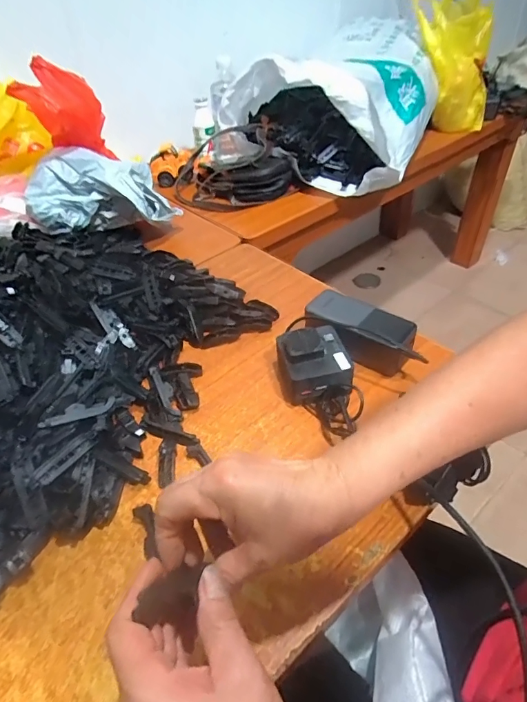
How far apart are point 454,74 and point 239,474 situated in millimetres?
1224

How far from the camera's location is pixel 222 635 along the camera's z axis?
0.772ft

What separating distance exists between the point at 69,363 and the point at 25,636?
27.4cm

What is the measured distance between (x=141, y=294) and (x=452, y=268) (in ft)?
4.812

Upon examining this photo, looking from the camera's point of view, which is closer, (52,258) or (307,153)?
(52,258)

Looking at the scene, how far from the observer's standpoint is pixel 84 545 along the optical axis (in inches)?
15.10

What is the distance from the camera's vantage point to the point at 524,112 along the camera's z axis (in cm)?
128.5

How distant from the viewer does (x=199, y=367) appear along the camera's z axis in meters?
0.527

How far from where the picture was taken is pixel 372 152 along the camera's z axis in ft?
2.870

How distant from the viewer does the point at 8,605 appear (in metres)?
0.352

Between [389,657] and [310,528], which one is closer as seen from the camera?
[310,528]

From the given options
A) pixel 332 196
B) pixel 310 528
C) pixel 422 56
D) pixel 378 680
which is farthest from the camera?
pixel 422 56

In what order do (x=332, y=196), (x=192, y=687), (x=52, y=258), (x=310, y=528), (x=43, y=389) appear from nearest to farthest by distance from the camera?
(x=192, y=687), (x=310, y=528), (x=43, y=389), (x=52, y=258), (x=332, y=196)

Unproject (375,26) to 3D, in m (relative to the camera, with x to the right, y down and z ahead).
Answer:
(0.282, -0.817, 1.064)

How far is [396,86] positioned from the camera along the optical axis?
0.900 meters

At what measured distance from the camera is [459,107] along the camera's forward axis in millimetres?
1083

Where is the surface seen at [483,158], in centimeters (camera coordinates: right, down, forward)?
(82.3, -72.0, 158.3)

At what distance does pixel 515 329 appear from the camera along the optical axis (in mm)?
296

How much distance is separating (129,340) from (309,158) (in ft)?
1.958

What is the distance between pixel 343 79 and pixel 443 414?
74.1 centimetres

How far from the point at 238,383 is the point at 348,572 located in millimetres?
239

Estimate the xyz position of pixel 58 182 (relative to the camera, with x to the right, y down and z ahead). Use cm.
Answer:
(-34.1, -28.1, 70.3)

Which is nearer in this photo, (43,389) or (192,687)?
(192,687)
